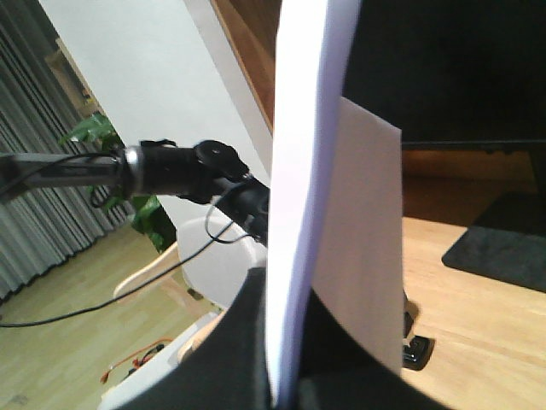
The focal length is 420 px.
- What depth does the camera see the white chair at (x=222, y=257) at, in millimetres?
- Approx. 1124mm.
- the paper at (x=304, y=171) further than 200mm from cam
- No.
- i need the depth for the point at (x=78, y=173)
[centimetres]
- Approx. 41.9cm.
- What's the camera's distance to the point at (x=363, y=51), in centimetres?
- Approx. 57.9cm.
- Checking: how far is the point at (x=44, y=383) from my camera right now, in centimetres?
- Approx. 265.4cm.
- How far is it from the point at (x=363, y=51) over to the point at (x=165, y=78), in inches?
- Approx. 22.4in.
